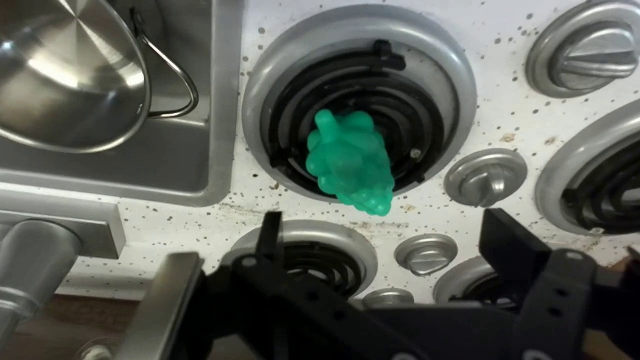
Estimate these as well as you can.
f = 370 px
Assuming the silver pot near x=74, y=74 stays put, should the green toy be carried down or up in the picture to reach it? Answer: up
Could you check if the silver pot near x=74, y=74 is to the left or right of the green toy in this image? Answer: left
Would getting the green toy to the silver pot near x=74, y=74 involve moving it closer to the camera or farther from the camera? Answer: farther
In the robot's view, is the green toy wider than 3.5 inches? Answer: no
